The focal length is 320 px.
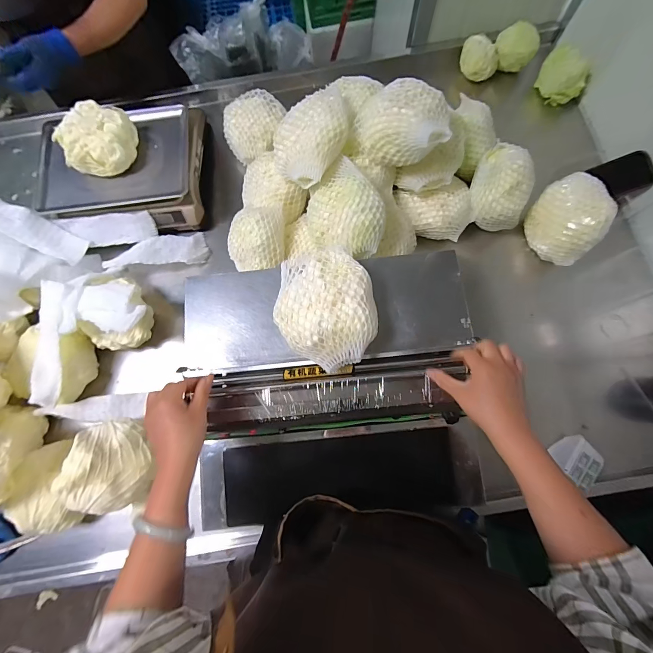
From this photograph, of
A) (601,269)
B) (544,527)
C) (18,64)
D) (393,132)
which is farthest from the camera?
(601,269)

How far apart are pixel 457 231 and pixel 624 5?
22.06 inches

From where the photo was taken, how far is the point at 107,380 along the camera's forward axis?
0.715 m

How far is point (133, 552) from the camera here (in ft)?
1.170

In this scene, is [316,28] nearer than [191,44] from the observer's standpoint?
Yes

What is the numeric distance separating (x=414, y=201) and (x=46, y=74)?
79.5cm

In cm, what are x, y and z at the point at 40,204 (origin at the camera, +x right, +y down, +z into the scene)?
(-61.1, -26.1, 69.2)

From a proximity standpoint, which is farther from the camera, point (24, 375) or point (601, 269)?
point (601, 269)

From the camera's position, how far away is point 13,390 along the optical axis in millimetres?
646

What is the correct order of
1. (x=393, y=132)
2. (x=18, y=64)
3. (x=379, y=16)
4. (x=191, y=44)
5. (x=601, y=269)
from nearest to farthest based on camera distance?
(x=393, y=132) < (x=18, y=64) < (x=601, y=269) < (x=379, y=16) < (x=191, y=44)

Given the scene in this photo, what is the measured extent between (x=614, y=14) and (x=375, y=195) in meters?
0.683

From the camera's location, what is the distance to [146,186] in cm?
74.4

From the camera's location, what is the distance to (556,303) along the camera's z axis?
0.843 m

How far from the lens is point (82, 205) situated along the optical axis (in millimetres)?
714

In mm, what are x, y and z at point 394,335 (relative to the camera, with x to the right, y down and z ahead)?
(115, 15, 549)

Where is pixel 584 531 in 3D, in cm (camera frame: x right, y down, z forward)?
(26.7, 21.2, 33.4)

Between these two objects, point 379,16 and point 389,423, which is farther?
point 379,16

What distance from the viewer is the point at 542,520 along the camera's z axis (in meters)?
0.358

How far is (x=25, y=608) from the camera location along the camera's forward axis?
124.6cm

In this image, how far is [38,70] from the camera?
64.3 centimetres

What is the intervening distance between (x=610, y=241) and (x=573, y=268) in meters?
0.088

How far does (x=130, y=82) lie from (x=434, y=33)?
2.699ft

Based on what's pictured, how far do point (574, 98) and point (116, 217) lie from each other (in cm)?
112.6
